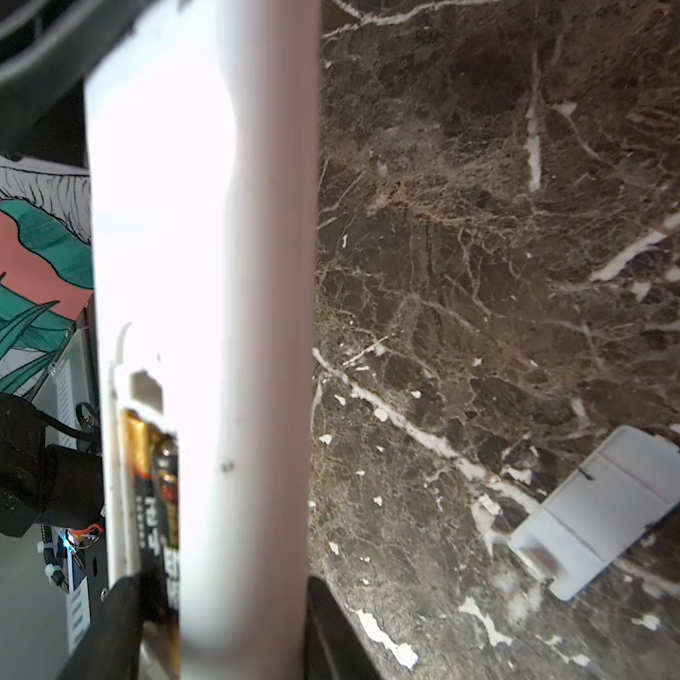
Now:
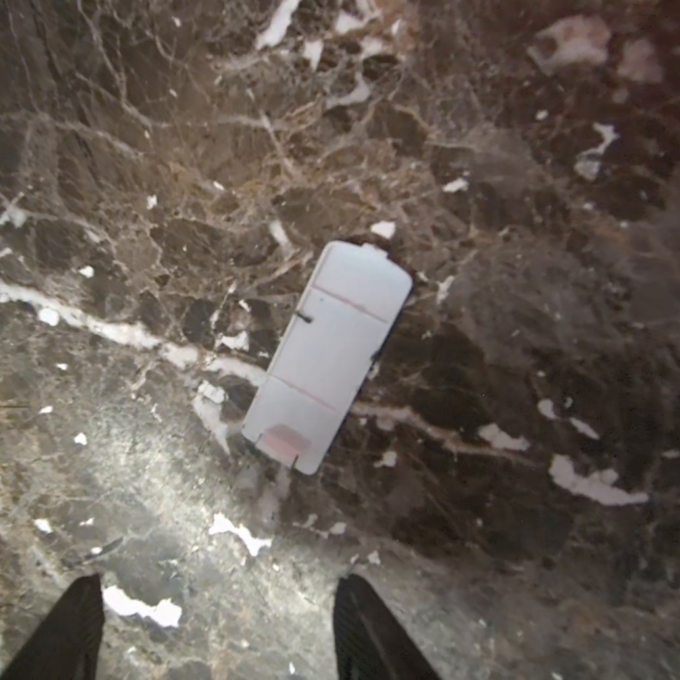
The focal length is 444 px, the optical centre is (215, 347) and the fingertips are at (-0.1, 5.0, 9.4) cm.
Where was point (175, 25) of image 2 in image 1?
[526, 257]
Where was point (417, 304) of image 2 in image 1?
out of view
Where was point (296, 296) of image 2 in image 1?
[582, 457]
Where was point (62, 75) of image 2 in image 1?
[435, 274]
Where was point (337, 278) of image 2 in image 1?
[625, 454]
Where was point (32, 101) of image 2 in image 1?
[410, 286]
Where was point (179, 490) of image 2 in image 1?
[442, 566]
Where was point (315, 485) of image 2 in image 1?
[565, 613]
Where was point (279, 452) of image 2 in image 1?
[536, 570]
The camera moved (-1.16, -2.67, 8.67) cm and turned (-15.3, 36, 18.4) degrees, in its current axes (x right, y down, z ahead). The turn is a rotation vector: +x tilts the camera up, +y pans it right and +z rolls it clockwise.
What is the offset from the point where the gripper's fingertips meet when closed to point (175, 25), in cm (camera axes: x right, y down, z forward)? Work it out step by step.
Same point in image 1: (526, 257)
Lens distortion: small, but non-square pixels can throw off triangulation
Depth ≈ 13.9 cm
Right of the camera ≈ -1.2 cm
Down from the camera ≈ -9.5 cm
Offset = (right, down, depth) − fingertips = (-1.2, -9.5, 13.9) − (-0.1, 5.0, 9.4) = (-1.1, -14.5, 4.5) cm
Between the fingers? no
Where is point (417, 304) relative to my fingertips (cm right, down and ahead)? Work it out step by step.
Same point in image 1: out of view, so can't triangulate
Depth ≈ 12.2 cm
Right of the camera = (x − centre x) × depth / focal length = (417 − 215) × 12.2 / 444 = 5.6 cm
Down from the camera = (y − centre y) × depth / focal length = (304 − 347) × 12.2 / 444 = -1.2 cm
Offset = (right, down, depth) − fingertips = (5.6, -1.2, 12.2) − (-0.1, 5.0, 9.4) = (5.7, -6.2, 2.8) cm
Between the fingers? no
